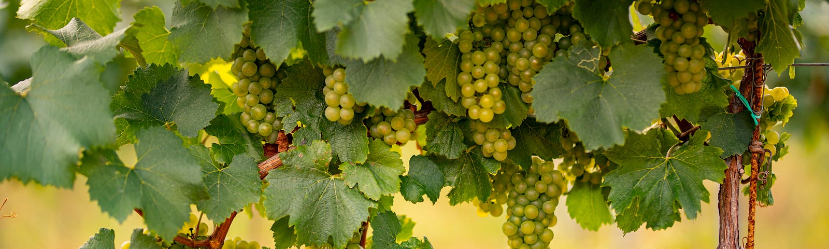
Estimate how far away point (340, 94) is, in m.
2.252
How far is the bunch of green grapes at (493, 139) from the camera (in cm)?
231.9
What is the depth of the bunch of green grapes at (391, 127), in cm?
229.8
